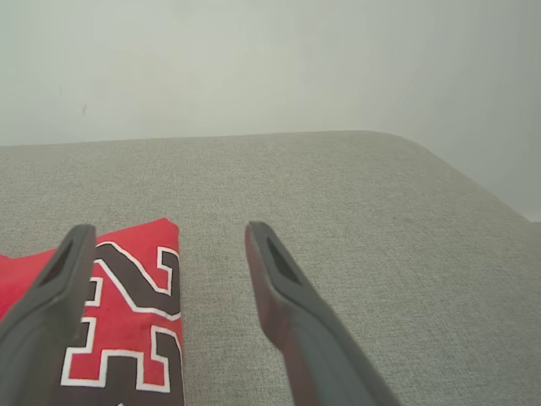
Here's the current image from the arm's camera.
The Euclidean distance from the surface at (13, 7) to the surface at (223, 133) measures 38 centimetres.
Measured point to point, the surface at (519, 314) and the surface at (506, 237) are 10 centimetres apart.
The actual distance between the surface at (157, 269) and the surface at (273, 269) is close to 12 centimetres.
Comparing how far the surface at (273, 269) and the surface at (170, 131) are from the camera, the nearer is the surface at (273, 269).
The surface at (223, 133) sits 67 centimetres from the camera.
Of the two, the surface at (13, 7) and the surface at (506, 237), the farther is the surface at (13, 7).
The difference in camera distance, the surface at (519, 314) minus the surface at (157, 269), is 8 centimetres.
